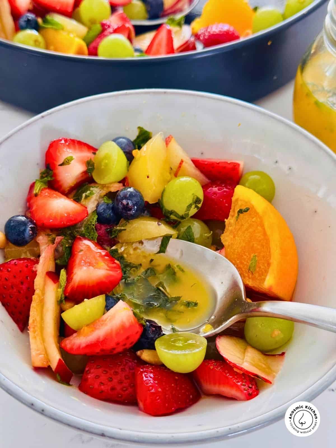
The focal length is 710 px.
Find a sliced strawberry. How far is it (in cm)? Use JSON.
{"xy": [106, 333], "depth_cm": 29.4}
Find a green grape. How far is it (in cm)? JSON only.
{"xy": [181, 351], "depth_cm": 28.8}
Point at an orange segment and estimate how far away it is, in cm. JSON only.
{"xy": [261, 245], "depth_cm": 32.4}
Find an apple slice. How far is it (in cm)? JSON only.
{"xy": [53, 327], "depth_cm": 30.2}
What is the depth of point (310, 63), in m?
0.389
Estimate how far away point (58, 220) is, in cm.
33.0
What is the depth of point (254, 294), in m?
0.332
